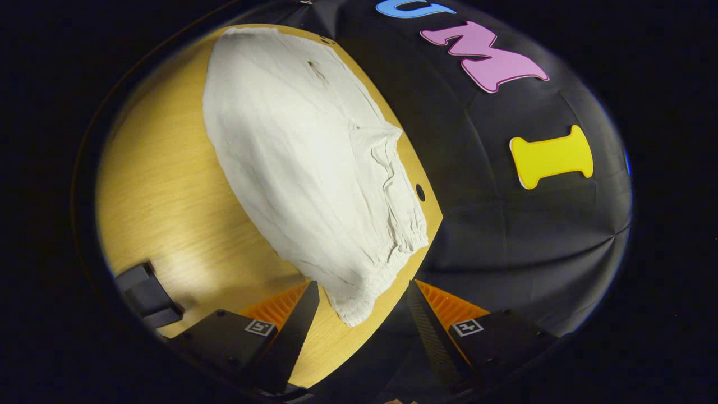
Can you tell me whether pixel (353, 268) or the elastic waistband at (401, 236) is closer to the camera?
pixel (353, 268)
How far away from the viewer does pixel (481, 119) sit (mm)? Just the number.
366
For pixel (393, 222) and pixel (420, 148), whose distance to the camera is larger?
pixel (420, 148)
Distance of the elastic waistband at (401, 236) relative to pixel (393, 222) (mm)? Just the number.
32
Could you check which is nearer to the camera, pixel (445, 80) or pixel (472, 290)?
pixel (445, 80)
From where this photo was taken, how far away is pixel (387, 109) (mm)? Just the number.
514
